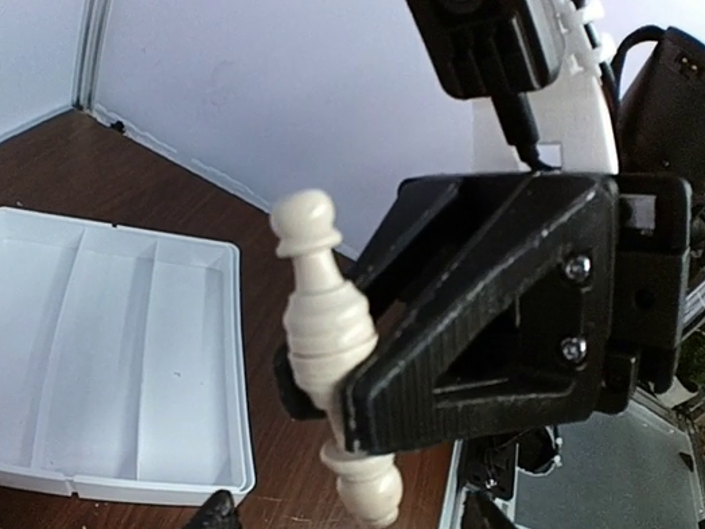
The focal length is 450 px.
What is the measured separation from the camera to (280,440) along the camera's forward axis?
384mm

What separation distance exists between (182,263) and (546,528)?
50.4 cm

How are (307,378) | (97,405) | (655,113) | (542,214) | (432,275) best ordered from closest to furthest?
(307,378) → (542,214) → (432,275) → (655,113) → (97,405)

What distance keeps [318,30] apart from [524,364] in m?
0.528

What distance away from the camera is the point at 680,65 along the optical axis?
133 millimetres

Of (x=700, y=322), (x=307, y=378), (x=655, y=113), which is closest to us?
(x=307, y=378)

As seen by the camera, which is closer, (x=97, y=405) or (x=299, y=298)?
(x=299, y=298)

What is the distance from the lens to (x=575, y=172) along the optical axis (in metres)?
0.107

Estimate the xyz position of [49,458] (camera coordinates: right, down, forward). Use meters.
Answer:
(-0.235, 0.148, 0.274)

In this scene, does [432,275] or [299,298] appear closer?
[299,298]

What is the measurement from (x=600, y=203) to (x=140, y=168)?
60.3 cm

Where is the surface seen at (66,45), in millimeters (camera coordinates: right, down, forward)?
(-440, -344, 551)

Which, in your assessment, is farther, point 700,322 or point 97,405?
point 700,322

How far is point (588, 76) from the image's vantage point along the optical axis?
113 mm

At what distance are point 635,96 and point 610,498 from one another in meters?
0.546

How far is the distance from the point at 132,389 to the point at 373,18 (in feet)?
1.585

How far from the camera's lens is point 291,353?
78 millimetres

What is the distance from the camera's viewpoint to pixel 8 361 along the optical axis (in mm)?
310

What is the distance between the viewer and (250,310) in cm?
48.0

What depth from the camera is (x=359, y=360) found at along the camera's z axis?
0.076 meters

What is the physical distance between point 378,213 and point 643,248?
1.742ft

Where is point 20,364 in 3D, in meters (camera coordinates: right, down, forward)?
(-0.288, 0.084, 0.314)

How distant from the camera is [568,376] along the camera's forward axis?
10.6cm
